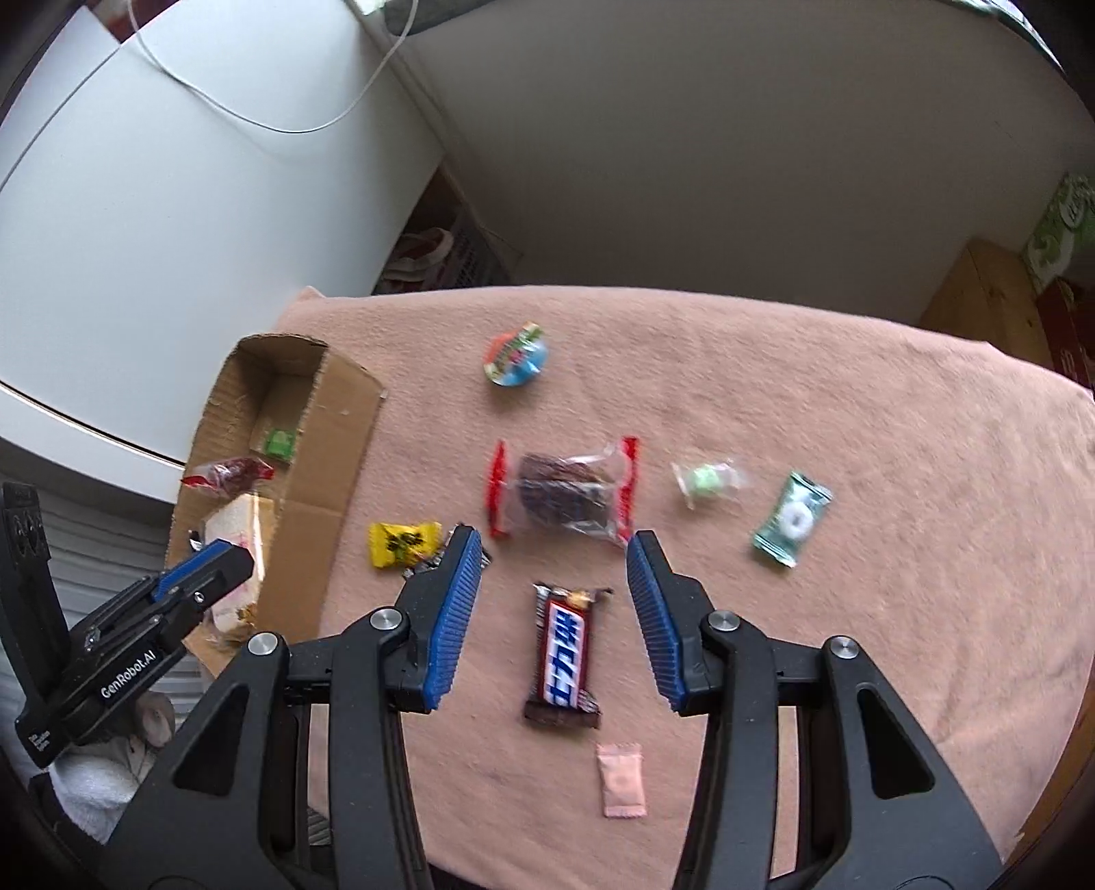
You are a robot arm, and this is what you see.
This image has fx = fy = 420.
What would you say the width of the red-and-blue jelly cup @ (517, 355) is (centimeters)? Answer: Maybe 4.2 cm.
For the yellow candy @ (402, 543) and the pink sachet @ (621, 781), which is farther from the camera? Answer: The yellow candy, I'd say.
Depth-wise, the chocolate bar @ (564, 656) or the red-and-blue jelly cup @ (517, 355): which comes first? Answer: Should be the chocolate bar.
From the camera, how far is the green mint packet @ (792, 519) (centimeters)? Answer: I'd estimate 18.4 cm.
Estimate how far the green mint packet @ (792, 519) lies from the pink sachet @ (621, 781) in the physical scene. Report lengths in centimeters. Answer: About 16.4 cm, straight-line.
